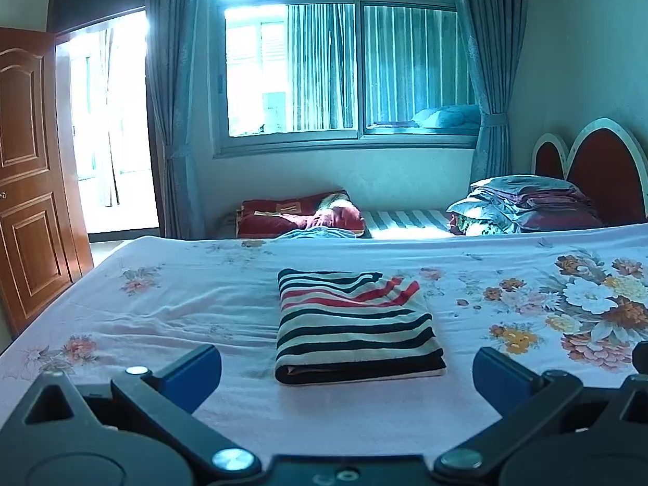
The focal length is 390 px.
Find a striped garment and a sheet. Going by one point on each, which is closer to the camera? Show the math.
Striped garment: pixel (345, 325), depth ≈ 52.4 cm
Sheet: pixel (570, 301), depth ≈ 65.0 cm
Depths: 52.4 < 65.0
Answer: striped garment
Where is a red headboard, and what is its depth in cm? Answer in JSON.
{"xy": [605, 162], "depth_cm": 157.1}
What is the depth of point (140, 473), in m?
0.051
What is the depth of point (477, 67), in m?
2.008
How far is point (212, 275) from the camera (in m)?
0.761
